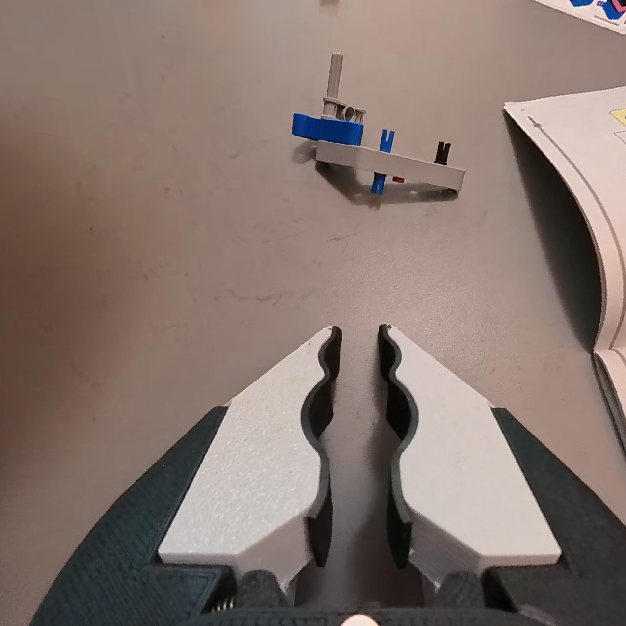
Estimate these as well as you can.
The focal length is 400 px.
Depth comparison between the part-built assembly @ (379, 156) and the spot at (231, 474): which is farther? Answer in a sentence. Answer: The part-built assembly @ (379, 156), it's more distant.
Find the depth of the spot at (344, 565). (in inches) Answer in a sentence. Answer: That's 4.8 inches.
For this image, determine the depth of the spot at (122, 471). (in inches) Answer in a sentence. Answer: It's about 5.8 inches away.
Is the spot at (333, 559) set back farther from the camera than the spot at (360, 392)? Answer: no
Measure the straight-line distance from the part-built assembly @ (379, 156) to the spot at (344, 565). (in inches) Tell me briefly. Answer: roughly 6.0 inches
